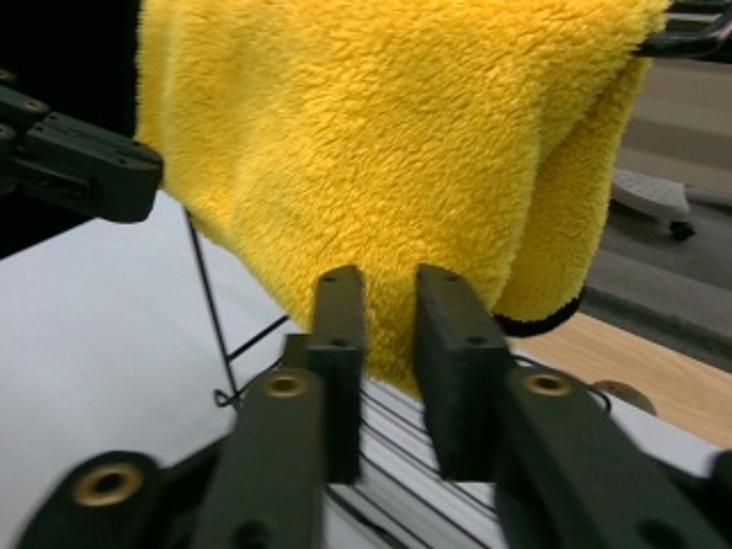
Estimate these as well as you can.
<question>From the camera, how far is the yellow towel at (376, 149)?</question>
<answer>11 centimetres</answer>
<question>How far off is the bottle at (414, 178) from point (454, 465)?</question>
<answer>I can't see the bottle here.</answer>
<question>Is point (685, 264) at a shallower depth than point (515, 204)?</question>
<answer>no</answer>
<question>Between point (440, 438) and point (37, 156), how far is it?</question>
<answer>15 centimetres</answer>
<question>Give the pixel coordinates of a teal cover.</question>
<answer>I don't see any teal cover in this image.</answer>
